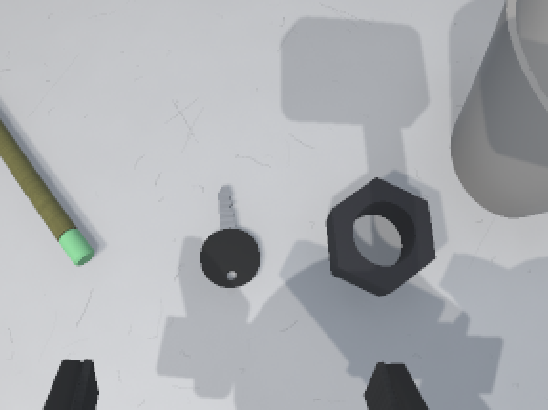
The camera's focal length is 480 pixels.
the key located at (230, 250) range from camera (cm): 19.2
the pen located at (25, 172) ↔ point (147, 163) distance (cm): 5.6
the pen located at (25, 172) distance from viewpoint (cm): 19.4
the nut located at (403, 220) depth from viewpoint (cm): 18.7
point (283, 56) vs point (484, 399) closest: point (484, 399)
farthest of point (20, 18) and point (314, 292): point (20, 18)
